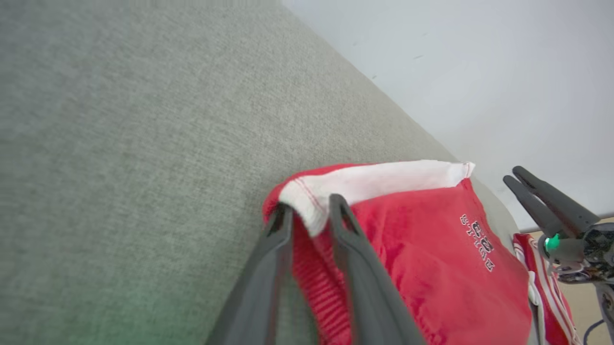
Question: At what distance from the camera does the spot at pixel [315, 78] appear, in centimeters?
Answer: 19.3 cm.

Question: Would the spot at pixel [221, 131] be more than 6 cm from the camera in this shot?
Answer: Yes.

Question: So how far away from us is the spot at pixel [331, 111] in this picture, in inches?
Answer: 7.3 in.

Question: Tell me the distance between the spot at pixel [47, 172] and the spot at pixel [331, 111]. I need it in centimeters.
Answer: 16.0 cm.

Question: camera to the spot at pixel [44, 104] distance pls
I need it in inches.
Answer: 3.0 in.

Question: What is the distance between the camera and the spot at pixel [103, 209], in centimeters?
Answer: 7.7 cm.

